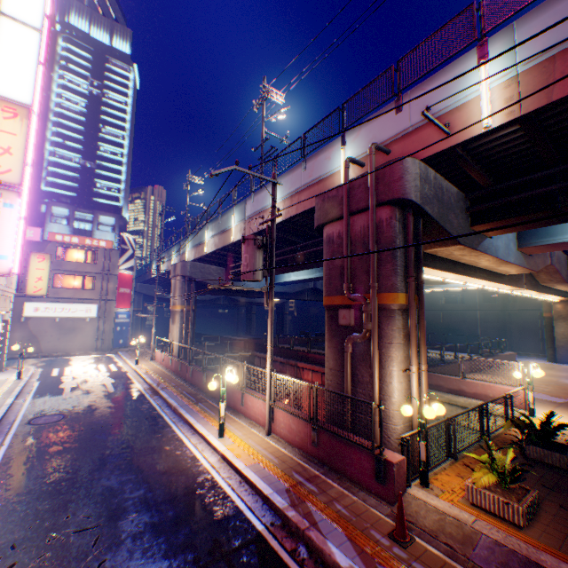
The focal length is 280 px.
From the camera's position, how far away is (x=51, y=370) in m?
21.9

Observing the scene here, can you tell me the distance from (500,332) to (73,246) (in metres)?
58.0

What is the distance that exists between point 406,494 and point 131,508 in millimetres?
6450

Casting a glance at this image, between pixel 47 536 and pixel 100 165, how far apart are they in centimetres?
6781

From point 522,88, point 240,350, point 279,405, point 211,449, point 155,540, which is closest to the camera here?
point 155,540

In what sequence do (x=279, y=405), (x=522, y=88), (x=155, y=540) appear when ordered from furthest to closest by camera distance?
1. (x=279, y=405)
2. (x=522, y=88)
3. (x=155, y=540)

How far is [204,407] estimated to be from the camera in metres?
13.2

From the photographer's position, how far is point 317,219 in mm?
11508

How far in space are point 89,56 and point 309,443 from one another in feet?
269

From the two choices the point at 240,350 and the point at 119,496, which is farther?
the point at 240,350

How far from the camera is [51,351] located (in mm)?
29531

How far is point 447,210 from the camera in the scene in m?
9.83

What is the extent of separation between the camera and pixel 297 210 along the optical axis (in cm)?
1398

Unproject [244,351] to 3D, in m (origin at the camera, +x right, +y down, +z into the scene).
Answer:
(-4.55, 7.73, 32.75)

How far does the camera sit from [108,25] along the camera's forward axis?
60562mm

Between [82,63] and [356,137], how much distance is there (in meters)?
74.1

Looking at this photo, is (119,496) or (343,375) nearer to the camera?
(119,496)

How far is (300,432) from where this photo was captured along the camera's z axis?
9266 mm

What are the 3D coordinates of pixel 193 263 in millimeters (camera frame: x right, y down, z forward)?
(-8490, -1966, 26766)

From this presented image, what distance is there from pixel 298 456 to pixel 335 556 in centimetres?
366

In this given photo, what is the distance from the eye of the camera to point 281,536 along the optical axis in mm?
5879

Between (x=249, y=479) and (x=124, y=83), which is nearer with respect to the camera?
(x=249, y=479)

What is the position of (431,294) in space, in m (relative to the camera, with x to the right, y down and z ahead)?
(25.63, 1.77, 49.25)
